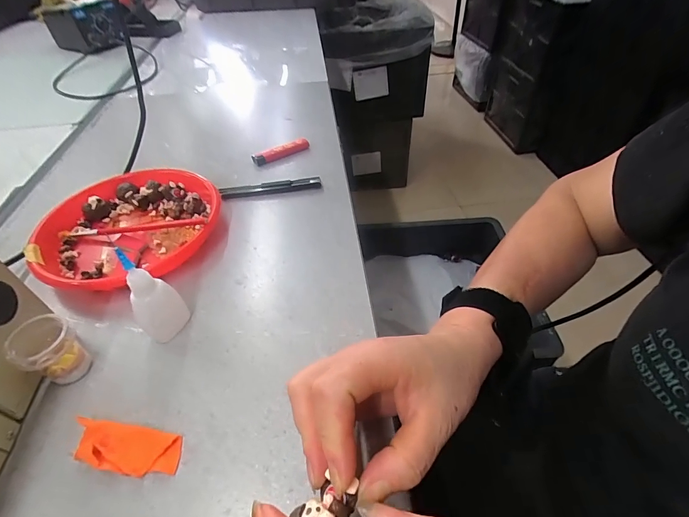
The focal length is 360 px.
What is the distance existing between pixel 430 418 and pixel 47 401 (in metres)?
0.274

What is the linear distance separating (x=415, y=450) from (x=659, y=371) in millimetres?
132

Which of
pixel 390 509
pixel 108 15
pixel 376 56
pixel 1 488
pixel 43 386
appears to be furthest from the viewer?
pixel 376 56

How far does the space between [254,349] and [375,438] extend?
11.5 centimetres

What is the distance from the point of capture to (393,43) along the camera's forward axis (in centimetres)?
147.3

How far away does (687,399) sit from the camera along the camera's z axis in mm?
170

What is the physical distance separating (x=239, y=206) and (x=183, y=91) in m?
0.936

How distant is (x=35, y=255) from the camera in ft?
1.110

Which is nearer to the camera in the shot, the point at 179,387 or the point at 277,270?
the point at 179,387

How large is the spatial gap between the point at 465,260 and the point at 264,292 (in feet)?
2.595

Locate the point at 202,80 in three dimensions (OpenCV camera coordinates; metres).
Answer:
(-0.440, -0.551, 1.113)

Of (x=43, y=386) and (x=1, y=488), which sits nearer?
(x=1, y=488)

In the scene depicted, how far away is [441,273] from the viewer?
1.000m

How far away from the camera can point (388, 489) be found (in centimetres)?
16.9

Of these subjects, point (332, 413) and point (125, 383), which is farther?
point (125, 383)

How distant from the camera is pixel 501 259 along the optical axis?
29.8 centimetres

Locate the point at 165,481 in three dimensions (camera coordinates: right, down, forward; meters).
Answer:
(-0.112, 0.139, 0.224)

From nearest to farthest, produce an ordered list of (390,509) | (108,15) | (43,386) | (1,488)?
1. (390,509)
2. (1,488)
3. (43,386)
4. (108,15)

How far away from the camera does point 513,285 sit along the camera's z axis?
0.879 feet

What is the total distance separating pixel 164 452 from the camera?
23.1cm

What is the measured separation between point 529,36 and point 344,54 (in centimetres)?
106.2

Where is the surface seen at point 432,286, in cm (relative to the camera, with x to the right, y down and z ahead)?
(23.7, 7.5, 96.7)

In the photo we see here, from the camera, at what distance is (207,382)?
0.883 feet
